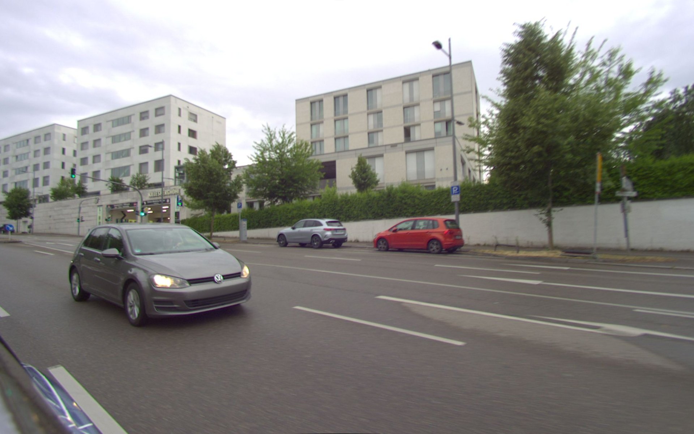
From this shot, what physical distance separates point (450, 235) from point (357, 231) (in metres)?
11.7

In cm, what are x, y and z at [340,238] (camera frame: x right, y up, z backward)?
(-6, -121, -1996)

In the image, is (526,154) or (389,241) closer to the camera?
(526,154)

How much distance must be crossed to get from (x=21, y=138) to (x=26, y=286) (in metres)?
97.1

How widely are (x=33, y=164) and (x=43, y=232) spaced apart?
2216 centimetres

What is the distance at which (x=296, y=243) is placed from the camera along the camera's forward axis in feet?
68.3

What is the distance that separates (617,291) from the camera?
272 inches

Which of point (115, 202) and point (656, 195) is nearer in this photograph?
point (656, 195)

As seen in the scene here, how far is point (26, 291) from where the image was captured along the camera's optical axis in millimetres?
7709

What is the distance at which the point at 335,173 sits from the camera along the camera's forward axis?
153 feet

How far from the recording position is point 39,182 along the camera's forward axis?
75.0m

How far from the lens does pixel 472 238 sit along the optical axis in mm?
20766

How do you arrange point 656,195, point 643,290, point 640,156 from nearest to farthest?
point 643,290, point 656,195, point 640,156

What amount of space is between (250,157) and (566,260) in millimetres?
27767

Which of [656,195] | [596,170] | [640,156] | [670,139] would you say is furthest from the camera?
[640,156]

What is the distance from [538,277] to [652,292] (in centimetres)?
218

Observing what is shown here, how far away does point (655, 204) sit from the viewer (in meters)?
15.9

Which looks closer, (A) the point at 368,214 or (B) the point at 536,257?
(B) the point at 536,257

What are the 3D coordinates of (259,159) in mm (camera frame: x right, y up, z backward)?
(-7633, 5116, -33586)

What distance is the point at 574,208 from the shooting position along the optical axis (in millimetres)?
17798

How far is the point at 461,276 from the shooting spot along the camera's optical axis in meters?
9.07

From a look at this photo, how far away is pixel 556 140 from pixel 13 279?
16.9 metres

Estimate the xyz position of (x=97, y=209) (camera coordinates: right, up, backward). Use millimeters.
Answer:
(-39555, 984, -58361)
